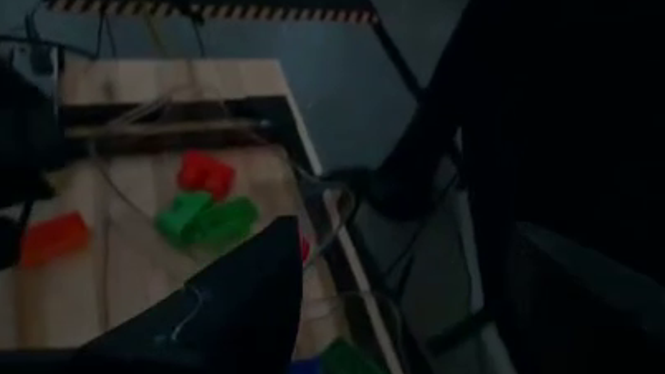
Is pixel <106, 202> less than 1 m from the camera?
yep
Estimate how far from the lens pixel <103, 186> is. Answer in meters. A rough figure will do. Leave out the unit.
0.64
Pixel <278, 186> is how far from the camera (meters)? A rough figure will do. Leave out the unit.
0.71
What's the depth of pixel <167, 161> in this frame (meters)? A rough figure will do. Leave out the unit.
0.69
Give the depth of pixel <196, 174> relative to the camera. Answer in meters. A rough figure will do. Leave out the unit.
0.65
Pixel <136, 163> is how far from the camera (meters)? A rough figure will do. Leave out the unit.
0.67
